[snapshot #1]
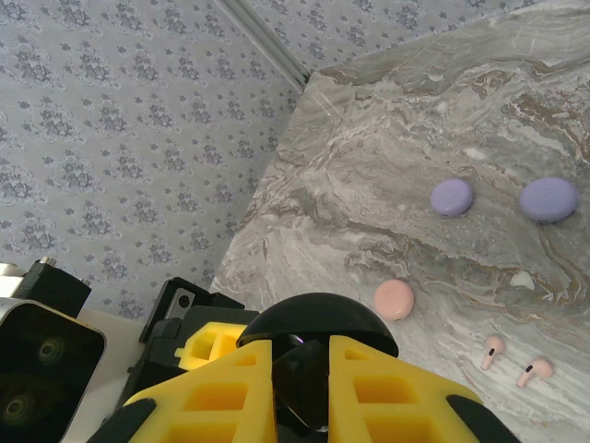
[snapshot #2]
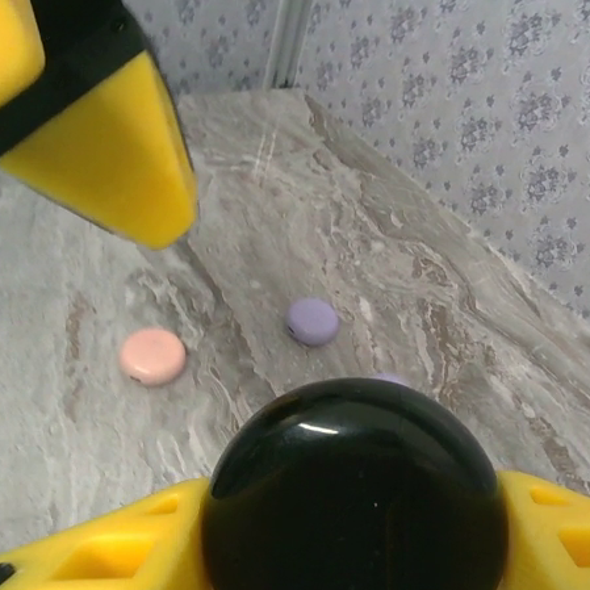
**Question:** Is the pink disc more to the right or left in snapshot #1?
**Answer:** right

